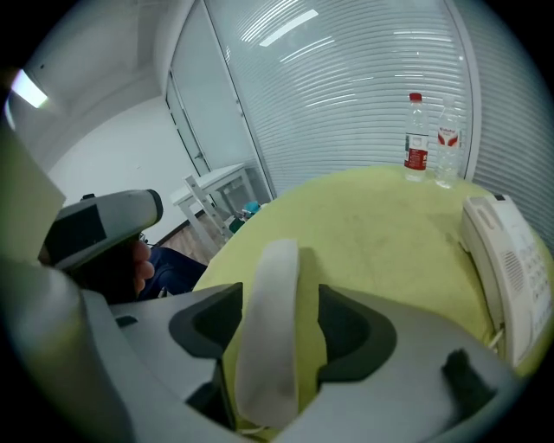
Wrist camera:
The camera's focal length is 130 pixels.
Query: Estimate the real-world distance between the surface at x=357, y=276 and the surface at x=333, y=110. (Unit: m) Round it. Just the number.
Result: 0.62
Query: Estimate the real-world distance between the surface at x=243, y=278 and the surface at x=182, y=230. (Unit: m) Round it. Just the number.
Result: 2.95
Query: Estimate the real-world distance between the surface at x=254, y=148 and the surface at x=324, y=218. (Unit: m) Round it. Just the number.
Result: 0.83
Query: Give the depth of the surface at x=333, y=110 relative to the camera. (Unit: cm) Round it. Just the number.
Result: 43
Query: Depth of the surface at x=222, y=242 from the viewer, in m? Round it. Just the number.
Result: 1.68
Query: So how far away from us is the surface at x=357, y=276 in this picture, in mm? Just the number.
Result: 143
